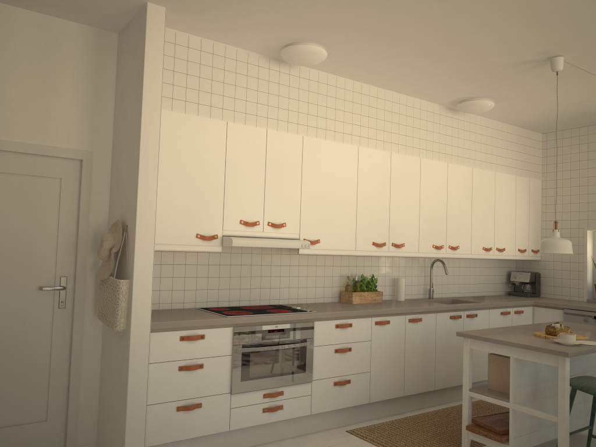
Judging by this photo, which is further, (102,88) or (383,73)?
(383,73)

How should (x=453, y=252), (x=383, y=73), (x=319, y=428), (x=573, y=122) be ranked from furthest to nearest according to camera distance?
(x=573, y=122)
(x=453, y=252)
(x=383, y=73)
(x=319, y=428)

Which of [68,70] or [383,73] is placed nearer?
[68,70]

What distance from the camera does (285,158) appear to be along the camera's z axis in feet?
13.4

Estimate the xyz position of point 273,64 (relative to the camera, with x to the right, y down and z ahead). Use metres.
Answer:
(-0.19, -1.21, 4.04)

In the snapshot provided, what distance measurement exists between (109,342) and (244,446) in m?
1.19

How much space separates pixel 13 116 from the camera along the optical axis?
3.28 meters

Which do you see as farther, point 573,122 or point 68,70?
point 573,122

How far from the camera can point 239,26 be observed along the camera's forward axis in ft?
11.4

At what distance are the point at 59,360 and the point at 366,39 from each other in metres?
3.03

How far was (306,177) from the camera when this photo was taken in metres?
4.19

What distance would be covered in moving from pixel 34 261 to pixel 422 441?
302 cm

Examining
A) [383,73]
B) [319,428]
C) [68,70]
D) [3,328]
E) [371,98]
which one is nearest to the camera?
[3,328]

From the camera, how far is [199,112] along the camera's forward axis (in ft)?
12.0

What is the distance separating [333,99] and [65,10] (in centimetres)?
212

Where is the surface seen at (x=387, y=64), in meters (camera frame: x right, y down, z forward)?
(0.71, -1.24, 4.10)

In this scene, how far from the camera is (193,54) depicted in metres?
3.65

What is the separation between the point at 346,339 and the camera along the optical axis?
410 centimetres

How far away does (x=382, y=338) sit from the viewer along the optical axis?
14.2 ft

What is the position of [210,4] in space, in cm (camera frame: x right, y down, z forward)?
(-54, -133, 318)

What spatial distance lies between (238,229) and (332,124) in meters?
1.27

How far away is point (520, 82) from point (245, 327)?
3.10 meters

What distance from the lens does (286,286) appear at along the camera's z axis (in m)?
4.45
